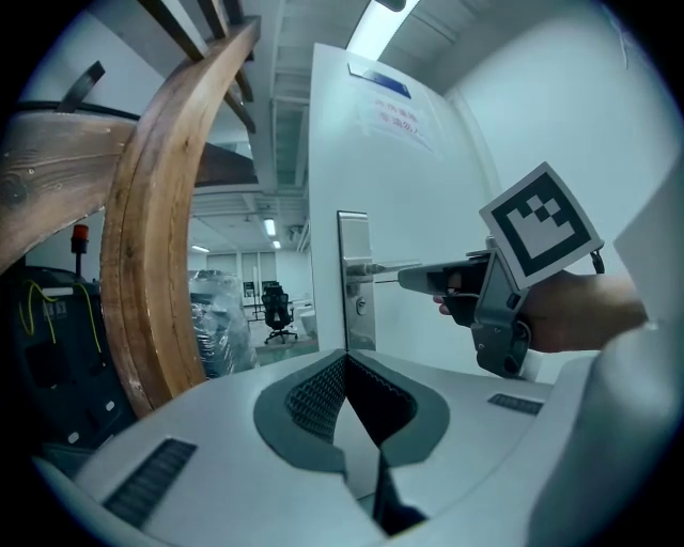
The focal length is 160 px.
Is there a plate in this image? -> yep
Estimate depth: the spot at pixel 358,251. -> 1.1 ft
What's the z-distance of the spot at pixel 255,187 from the camera? -> 6.5 ft
